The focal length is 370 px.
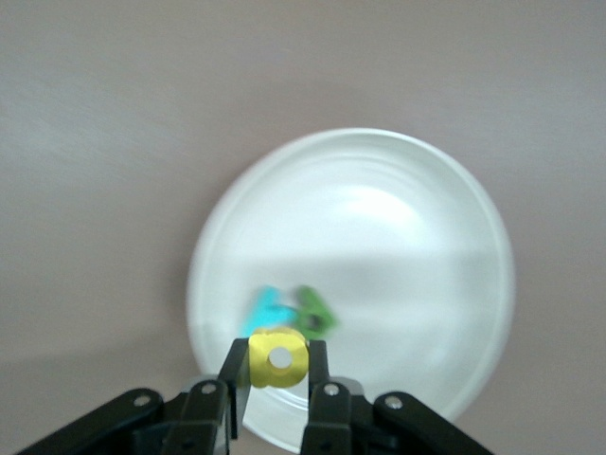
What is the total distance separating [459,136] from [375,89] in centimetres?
6.8

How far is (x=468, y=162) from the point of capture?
25.3cm

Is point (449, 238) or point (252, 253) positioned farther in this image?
point (449, 238)

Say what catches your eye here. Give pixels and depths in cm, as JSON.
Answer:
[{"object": "yellow letter", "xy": [278, 357], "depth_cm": 14.6}]

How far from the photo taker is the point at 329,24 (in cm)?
22.8

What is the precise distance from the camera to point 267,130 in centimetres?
22.4

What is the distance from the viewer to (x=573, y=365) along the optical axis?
11.03 inches

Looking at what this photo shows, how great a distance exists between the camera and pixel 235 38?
217mm

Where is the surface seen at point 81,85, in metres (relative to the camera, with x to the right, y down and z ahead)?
(-0.124, -0.080, 0.202)

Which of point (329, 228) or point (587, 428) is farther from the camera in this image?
point (587, 428)

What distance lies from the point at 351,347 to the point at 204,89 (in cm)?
18.4

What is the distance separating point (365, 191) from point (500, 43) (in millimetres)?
146

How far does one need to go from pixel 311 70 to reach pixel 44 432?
0.265m

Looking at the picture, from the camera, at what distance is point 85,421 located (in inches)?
3.98

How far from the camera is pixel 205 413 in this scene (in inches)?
4.11

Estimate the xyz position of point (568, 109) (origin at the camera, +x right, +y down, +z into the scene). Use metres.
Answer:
(0.194, -0.088, 0.268)

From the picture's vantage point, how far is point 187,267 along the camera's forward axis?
0.718 feet

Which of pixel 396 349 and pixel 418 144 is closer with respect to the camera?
pixel 418 144
